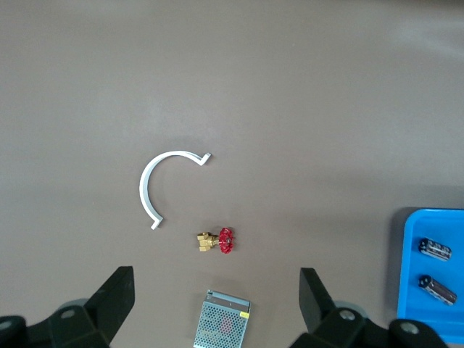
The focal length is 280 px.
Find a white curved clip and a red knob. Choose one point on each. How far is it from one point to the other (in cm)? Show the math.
White curved clip: pixel (200, 161), depth ≈ 56.9 cm
Red knob: pixel (226, 235), depth ≈ 56.6 cm
Offset in the image plane ≈ 15.8 cm
Depth offset = 56.9 - 56.6 = 0.3 cm
Distance = √(offset in the image plane² + depth offset²) = √(15.8² + 0.3²) = 15.8 cm
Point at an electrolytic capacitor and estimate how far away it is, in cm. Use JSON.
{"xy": [429, 246], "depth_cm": 53.6}
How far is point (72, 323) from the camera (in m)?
0.099
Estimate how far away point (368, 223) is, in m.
0.570
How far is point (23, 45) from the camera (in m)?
0.607
